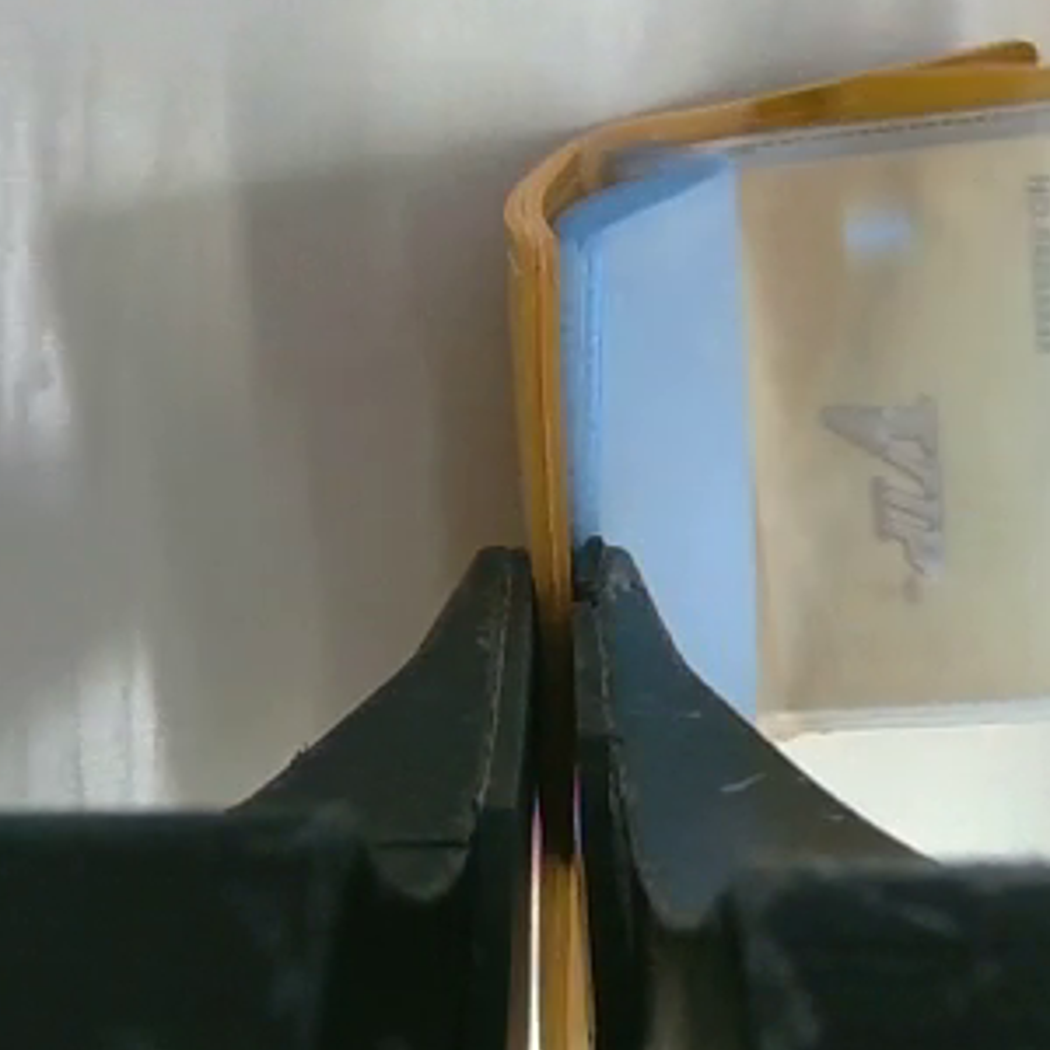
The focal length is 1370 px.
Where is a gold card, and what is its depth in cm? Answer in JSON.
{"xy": [932, 267], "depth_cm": 17.8}
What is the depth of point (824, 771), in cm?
24.1
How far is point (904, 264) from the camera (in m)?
0.179
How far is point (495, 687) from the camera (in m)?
0.102
